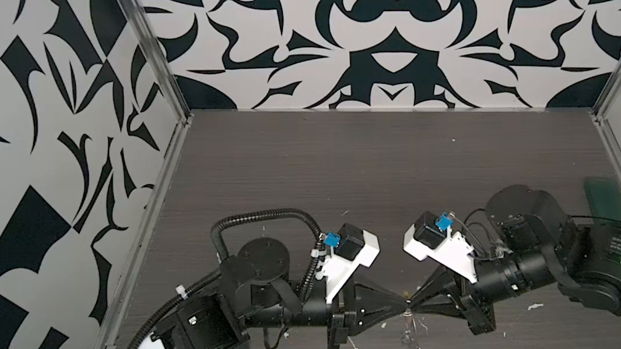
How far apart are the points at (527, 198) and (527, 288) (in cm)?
12.3
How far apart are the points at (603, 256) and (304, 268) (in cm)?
31.6
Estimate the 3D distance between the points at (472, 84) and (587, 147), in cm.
35.5
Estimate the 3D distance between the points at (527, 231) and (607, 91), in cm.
92.2
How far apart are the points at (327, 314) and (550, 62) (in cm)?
93.1
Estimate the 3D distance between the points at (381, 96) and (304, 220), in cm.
77.9
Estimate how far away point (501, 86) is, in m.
1.220
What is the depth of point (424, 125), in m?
1.247
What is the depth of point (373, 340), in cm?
84.8
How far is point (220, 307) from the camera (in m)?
0.527
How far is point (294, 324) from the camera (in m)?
0.529
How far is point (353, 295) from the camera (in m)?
0.531
